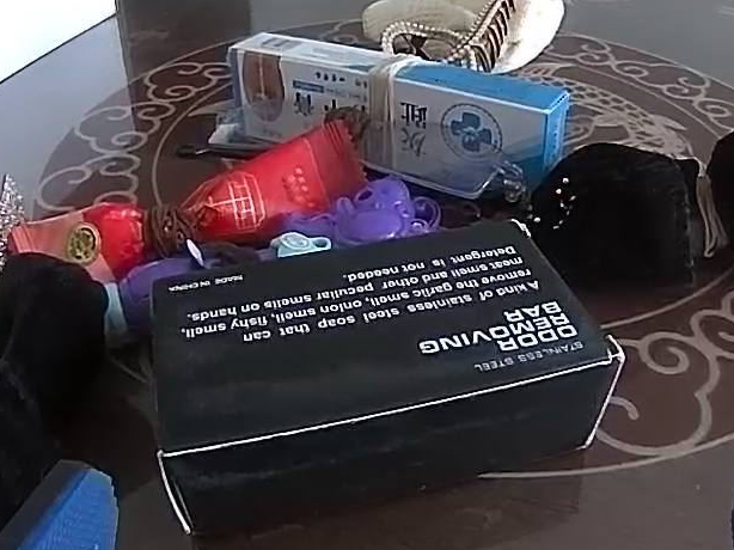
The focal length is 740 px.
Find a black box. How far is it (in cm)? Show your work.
Position in the image: (372, 382)
Endpoints: (156, 413), (603, 331)
Span in the image = √((603 - 156)² + (413 - 331)²) = 454 px
Physical span ≈ 9.0 cm
Distance from the camera = focal length × physical span / span in the image = 740 × 9.0 / 454 = 14.7 cm
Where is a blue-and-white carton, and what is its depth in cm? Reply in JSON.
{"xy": [408, 118], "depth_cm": 24.4}
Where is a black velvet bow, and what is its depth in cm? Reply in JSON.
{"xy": [628, 213], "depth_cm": 20.0}
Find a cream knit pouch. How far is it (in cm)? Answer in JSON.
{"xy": [479, 17], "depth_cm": 30.9}
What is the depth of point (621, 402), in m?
0.192
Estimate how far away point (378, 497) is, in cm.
15.6
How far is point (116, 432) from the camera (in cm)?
18.0
